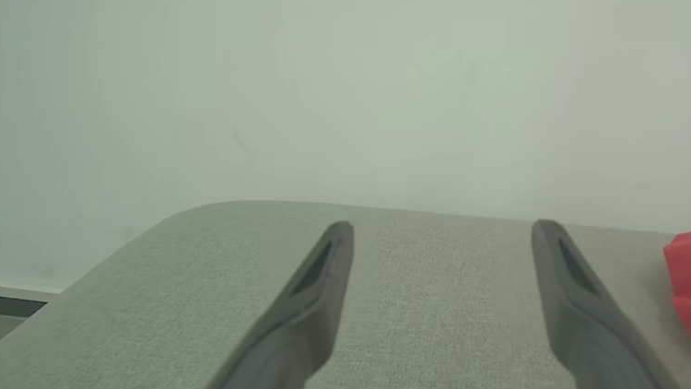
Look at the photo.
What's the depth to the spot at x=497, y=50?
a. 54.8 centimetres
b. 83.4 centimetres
a
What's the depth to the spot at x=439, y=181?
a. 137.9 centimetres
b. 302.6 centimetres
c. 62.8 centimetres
c
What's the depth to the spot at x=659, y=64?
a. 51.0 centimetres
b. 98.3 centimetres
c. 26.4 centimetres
a
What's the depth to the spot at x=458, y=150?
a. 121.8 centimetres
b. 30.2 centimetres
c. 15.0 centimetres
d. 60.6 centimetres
d
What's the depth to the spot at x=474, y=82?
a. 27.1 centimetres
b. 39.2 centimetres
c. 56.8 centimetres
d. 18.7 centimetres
c
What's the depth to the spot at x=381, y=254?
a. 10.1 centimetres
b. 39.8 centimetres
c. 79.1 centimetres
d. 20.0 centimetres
b
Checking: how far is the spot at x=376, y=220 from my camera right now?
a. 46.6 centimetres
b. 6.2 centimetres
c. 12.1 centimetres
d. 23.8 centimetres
a
